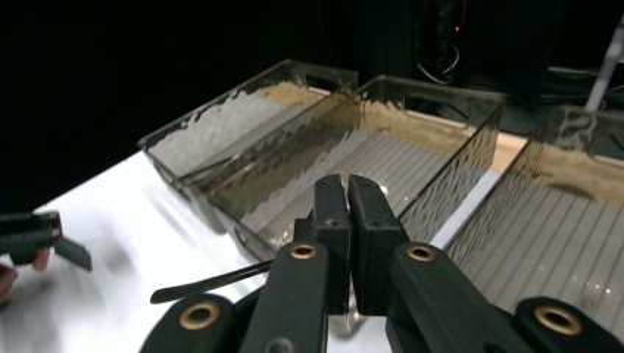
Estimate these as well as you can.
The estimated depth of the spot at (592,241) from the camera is 26 centimeters.
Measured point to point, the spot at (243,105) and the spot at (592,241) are 44 centimeters apart.
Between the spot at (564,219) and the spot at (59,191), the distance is 102 centimeters.
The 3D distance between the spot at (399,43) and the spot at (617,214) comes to 119 centimeters.
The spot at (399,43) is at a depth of 131 centimeters.
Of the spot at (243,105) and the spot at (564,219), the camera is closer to the spot at (564,219).
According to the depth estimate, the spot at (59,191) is 81 centimeters from the camera.
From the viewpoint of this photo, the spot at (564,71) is 150 centimeters away.
